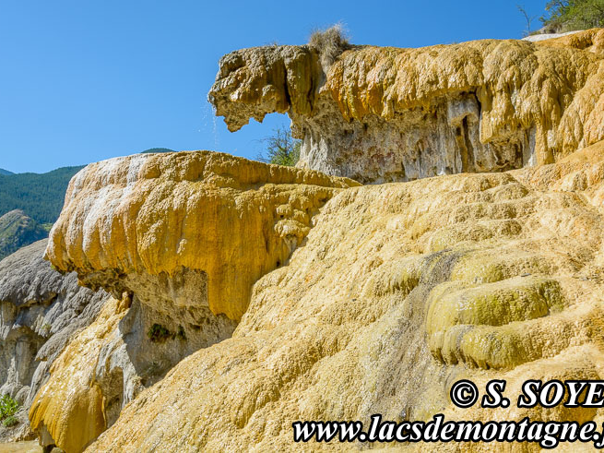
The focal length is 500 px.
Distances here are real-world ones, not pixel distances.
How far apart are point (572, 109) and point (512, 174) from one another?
344cm

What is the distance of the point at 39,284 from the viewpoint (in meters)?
18.4

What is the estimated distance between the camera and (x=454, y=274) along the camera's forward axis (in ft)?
16.4

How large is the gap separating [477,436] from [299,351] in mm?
2309

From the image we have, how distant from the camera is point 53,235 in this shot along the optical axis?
388 inches

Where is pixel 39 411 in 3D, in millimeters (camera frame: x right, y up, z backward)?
(-6136, -4306, -11709)

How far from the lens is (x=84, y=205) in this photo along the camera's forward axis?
9.48 metres

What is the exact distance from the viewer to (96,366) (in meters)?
11.4

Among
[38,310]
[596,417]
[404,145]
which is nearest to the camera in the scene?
[596,417]

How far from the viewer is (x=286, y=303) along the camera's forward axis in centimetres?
727

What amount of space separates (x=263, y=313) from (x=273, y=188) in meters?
2.62

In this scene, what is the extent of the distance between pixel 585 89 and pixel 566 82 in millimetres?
589

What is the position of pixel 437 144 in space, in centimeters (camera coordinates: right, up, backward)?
(355, 215, -1327)

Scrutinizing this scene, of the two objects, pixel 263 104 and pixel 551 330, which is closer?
pixel 551 330

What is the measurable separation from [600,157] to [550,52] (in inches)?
179

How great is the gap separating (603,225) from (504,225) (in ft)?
3.21

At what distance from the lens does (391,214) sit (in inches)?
304

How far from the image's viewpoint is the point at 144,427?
5791 mm

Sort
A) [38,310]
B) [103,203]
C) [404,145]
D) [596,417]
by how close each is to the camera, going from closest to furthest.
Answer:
[596,417]
[103,203]
[404,145]
[38,310]

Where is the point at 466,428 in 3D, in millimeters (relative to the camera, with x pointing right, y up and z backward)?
(1113, -1369, -3435)

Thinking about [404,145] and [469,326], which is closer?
[469,326]

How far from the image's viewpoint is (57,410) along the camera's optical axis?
10968 mm
